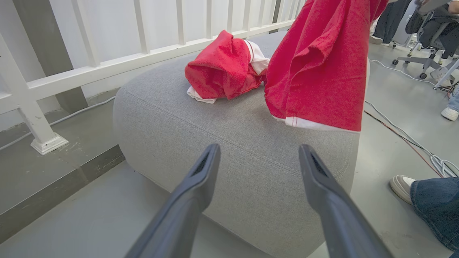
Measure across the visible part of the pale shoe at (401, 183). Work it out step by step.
Actual size ≈ 8.7 cm
Opposite edges: (400, 197), (403, 175)
Size in the image = √((403 − 400)² + (197 − 175)²) = 22 px
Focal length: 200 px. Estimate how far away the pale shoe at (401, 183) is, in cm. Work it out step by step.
Distance from the camera = focal length × actual size ÷ size in the image = 200 × 8.7 ÷ 22 = 79.1 cm
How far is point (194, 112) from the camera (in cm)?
37.1
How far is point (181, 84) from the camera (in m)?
0.419
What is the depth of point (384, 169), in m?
0.849
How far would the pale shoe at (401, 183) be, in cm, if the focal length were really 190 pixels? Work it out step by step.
Distance from the camera = focal length × actual size ÷ size in the image = 190 × 8.7 ÷ 22 = 75.1 cm
